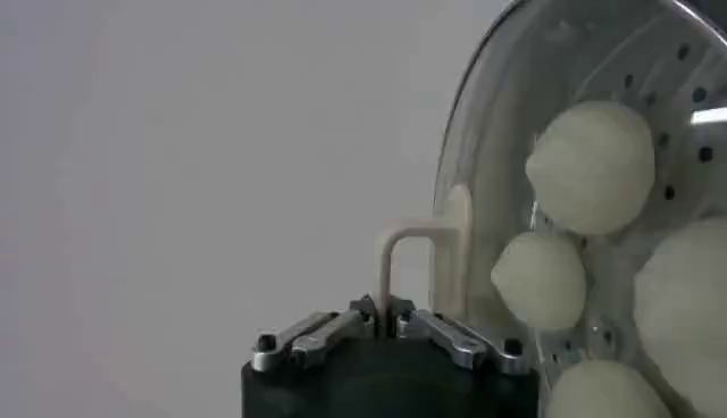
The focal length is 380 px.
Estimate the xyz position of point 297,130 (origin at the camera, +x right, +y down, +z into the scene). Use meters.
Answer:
(-0.086, -0.107, 0.506)

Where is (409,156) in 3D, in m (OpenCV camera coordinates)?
(0.067, -0.073, 0.517)

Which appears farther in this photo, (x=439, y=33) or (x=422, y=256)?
(x=422, y=256)

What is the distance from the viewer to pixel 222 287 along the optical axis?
0.548 metres

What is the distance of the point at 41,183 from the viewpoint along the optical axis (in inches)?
20.30

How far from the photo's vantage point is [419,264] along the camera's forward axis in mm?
551

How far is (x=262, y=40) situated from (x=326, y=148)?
0.160 metres

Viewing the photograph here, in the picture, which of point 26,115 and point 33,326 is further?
point 33,326

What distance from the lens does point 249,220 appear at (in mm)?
529

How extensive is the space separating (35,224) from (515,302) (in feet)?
2.060

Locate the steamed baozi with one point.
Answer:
(587,167)

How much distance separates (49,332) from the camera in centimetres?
55.8

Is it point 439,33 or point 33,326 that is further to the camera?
point 33,326

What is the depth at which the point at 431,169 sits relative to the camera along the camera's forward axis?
0.522m

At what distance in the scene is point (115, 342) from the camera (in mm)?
563

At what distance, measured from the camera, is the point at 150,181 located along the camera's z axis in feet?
1.694

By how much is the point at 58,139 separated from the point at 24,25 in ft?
0.467

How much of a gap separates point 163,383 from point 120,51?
1.587 ft
